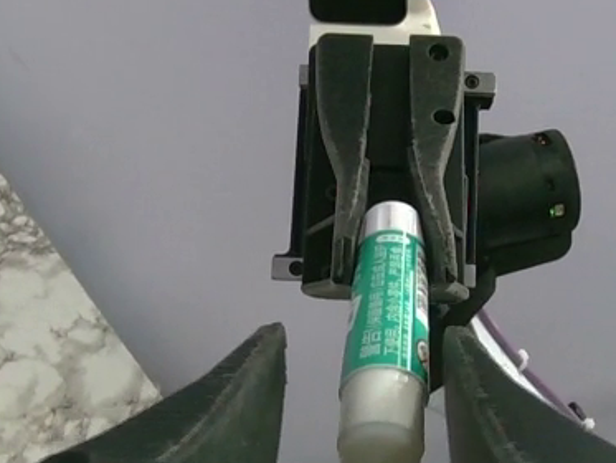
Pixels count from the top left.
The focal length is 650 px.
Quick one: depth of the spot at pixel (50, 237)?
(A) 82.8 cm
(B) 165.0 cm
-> A
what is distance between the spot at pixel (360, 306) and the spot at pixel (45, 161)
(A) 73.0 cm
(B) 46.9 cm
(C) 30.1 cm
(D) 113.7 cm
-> A
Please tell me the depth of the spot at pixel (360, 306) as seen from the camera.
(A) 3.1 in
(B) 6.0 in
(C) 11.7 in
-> B
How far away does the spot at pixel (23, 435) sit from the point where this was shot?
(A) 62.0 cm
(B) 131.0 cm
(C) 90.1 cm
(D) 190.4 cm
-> A
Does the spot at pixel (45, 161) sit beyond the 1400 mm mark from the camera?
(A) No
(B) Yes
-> A
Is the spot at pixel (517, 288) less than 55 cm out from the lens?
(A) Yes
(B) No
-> B
